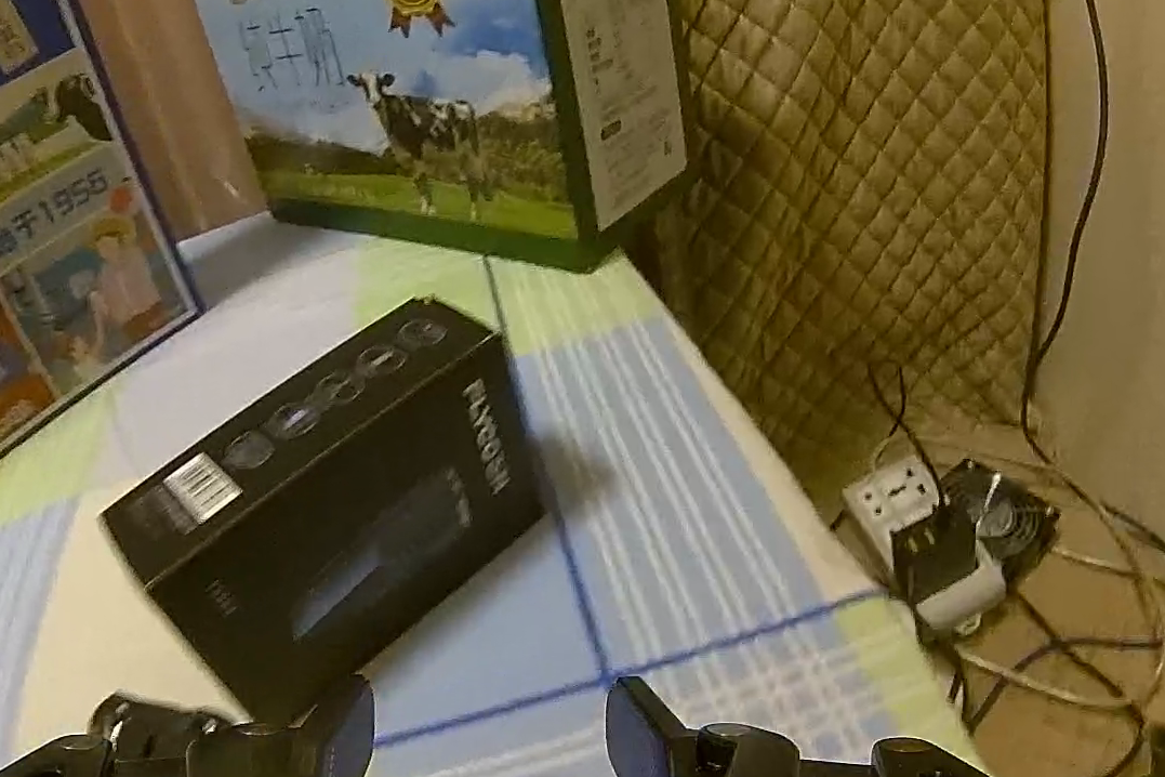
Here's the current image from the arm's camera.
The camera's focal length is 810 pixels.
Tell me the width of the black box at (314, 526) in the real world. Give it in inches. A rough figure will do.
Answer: 3 inches.
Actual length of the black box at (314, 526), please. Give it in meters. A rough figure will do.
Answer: 0.12 meters.
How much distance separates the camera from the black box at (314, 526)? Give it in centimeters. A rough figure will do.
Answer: 22 centimeters.
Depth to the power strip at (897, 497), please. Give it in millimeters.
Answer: 573 millimeters.
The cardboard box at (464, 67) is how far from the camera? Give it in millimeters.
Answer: 351 millimeters.
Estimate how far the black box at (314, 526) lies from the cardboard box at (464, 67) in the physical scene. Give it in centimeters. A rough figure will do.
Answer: 25 centimeters.
